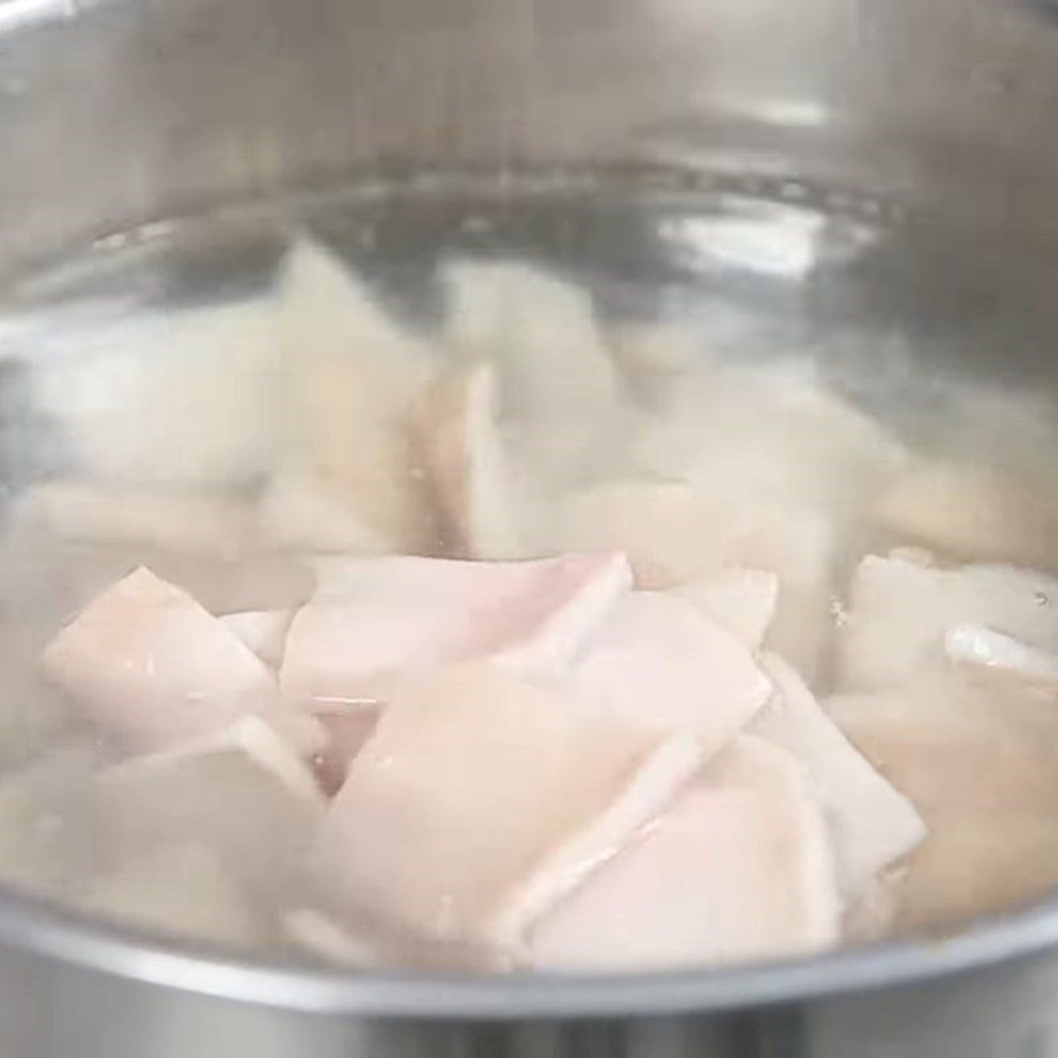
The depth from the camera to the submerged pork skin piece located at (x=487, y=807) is 437 millimetres.
